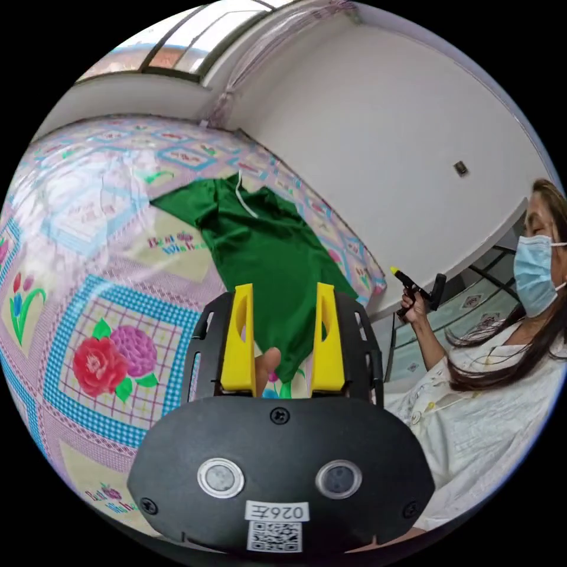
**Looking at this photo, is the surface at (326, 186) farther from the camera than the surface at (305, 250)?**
Yes

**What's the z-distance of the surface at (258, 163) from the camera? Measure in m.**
0.989 m

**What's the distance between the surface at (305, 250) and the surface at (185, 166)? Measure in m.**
0.598 m

